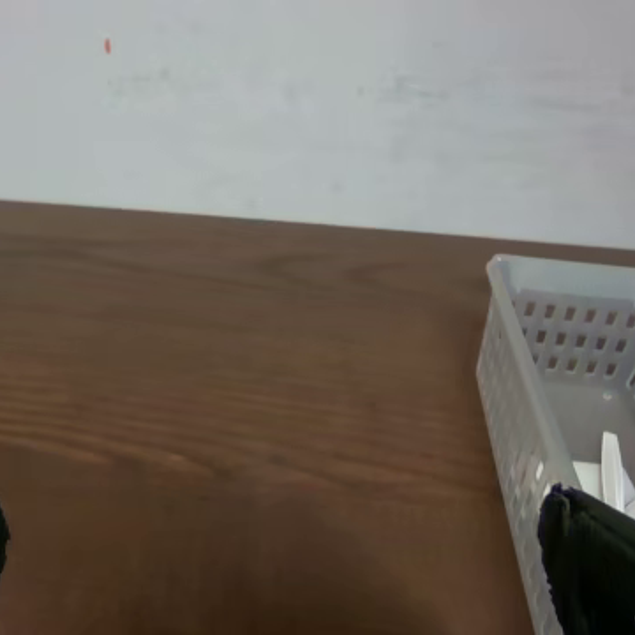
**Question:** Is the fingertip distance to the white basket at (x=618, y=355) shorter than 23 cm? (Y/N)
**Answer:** N

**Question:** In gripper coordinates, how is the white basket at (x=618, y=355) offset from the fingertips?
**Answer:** right by 24.3 cm, down by 12.3 cm, forward by 27.2 cm

